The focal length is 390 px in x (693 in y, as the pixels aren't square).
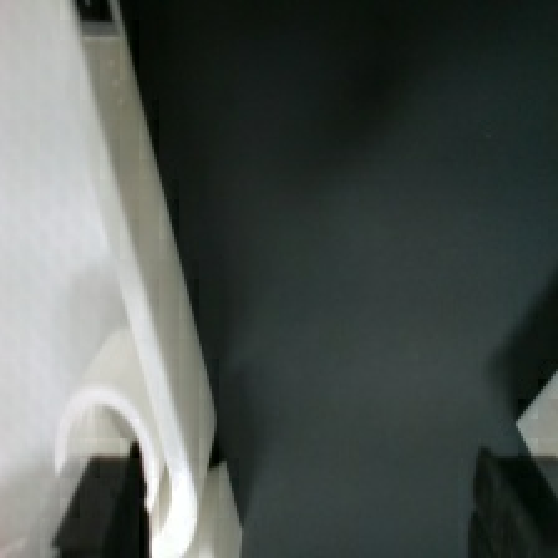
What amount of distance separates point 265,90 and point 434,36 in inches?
2.23

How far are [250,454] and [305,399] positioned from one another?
26 mm

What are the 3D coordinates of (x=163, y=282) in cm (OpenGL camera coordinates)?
(-3.8, -0.1, -12.5)

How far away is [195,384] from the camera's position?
139 mm

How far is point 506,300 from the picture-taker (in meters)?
0.14

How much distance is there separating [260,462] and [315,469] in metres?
0.02

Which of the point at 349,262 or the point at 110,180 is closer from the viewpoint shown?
the point at 110,180

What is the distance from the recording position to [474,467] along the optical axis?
0.16 meters

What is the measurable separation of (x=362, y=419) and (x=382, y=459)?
0.01 metres

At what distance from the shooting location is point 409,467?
6.26 inches

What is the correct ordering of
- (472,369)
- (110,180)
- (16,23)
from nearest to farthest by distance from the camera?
(110,180) < (16,23) < (472,369)

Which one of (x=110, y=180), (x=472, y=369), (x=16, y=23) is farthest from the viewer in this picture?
(x=472, y=369)

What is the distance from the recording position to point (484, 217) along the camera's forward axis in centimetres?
14.0

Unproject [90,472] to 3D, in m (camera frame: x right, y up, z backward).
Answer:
(-0.037, -0.021, -0.076)

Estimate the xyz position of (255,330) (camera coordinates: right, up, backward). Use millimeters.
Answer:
(-11, -12, -149)

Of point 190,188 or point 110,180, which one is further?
point 190,188

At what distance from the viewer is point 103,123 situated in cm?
10.6

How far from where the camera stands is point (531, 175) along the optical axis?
13.7 centimetres

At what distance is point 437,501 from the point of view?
0.16m

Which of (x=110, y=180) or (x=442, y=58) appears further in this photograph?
(x=442, y=58)

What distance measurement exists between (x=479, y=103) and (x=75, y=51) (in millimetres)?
123

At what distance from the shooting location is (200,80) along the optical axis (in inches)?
5.24
